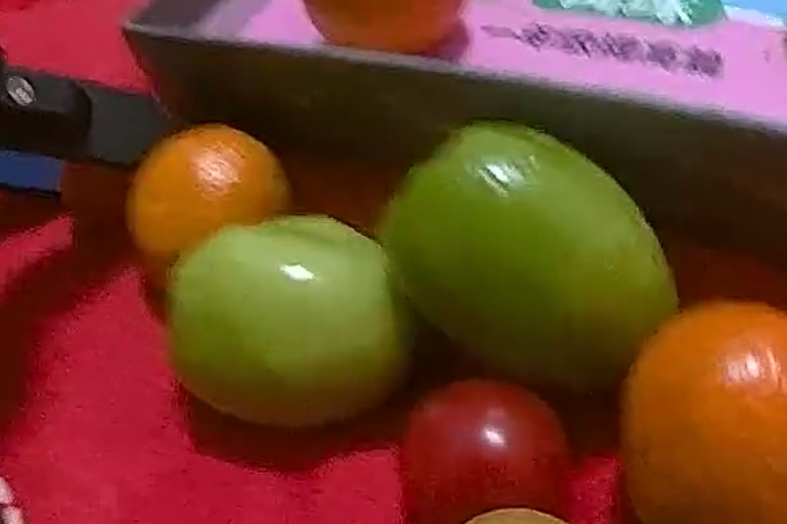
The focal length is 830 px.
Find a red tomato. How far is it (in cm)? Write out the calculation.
Pixel: (486, 458)
Edge pixels: (401, 477), (566, 434)
Apparent size = √((566 - 401)² + (477 - 434)²) = 171 px
Real size ≈ 2.8 cm
Depth = focal length · real size / apparent size = 830 · 2.8 / 171 = 13.6 cm
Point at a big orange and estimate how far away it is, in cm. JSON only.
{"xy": [748, 433], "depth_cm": 11.2}
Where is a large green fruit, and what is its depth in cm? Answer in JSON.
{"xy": [528, 255], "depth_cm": 12.7}
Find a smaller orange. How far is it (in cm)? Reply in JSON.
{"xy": [207, 192], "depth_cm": 16.3}
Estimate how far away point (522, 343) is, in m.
0.132
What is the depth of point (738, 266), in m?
0.155
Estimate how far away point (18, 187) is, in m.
0.184
